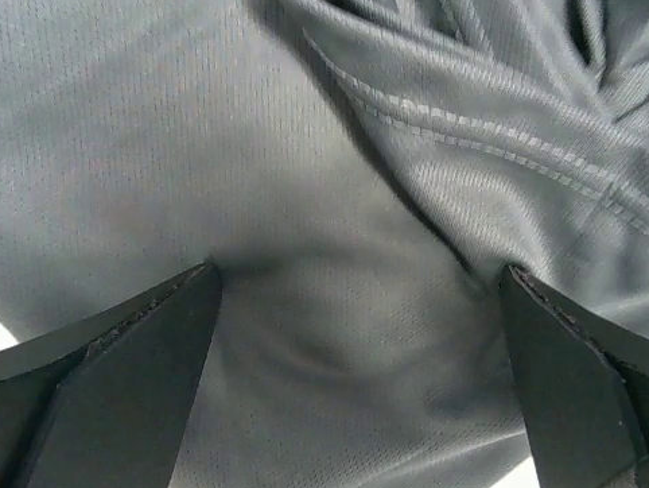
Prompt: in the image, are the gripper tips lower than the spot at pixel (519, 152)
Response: yes

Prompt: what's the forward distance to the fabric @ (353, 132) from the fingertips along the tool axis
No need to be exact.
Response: approximately 3 cm

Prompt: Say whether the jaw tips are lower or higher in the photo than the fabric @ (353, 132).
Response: lower

